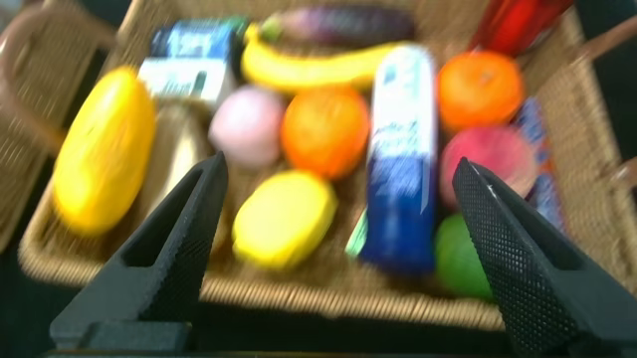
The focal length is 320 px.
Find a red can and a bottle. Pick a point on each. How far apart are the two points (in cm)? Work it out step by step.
Red can: at (519, 20), depth ≈ 26.6 cm
Bottle: at (396, 249), depth ≈ 20.3 cm
Difference across the image ≈ 21.3 cm
Depth difference = 26.6 - 20.3 = 6.3 cm
Total distance = √(difference across the image² + depth difference²) = √(21.3² + 6.3²) = 22.2 cm
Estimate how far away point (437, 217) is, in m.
0.245
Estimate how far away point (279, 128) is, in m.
0.267
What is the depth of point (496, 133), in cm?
22.8
